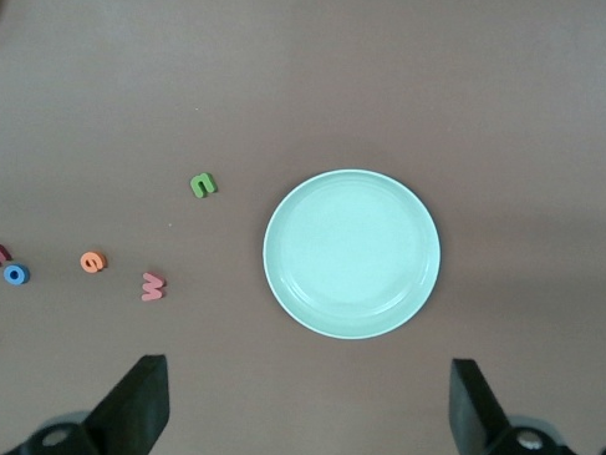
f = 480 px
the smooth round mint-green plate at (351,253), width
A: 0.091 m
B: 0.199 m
B
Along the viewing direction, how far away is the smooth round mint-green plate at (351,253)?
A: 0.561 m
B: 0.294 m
A
